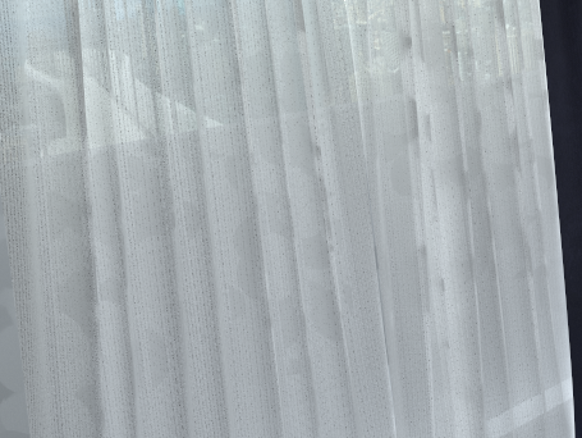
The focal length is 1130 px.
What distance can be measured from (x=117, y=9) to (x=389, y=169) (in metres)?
1.03

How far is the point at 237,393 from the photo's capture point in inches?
123

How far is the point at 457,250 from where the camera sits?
361 cm

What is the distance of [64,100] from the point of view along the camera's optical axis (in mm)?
2670

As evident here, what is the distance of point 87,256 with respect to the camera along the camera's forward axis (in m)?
2.71

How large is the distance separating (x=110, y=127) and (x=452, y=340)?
4.68ft

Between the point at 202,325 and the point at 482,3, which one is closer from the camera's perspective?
the point at 202,325

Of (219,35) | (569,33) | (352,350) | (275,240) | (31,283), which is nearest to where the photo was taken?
(31,283)

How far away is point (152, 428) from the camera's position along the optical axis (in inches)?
116

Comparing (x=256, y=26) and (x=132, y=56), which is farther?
(x=256, y=26)

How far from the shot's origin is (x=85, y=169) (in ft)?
8.80

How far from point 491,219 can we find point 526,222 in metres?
0.15

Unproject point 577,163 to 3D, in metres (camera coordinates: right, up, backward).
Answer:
(1.02, 0.19, -4.00)

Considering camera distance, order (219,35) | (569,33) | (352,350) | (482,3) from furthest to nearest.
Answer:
1. (569,33)
2. (482,3)
3. (352,350)
4. (219,35)

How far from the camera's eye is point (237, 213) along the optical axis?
304 cm

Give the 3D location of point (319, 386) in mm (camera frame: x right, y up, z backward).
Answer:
(84, -460, -3293)

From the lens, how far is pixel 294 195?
126 inches

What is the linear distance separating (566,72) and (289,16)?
4.31 feet

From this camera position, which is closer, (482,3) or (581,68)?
(482,3)

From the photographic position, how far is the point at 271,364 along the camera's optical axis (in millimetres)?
3094

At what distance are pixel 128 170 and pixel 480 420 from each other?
4.88 ft

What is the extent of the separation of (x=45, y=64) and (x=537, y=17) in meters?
1.86

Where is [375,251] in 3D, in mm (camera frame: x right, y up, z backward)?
(272, -104, -3690)
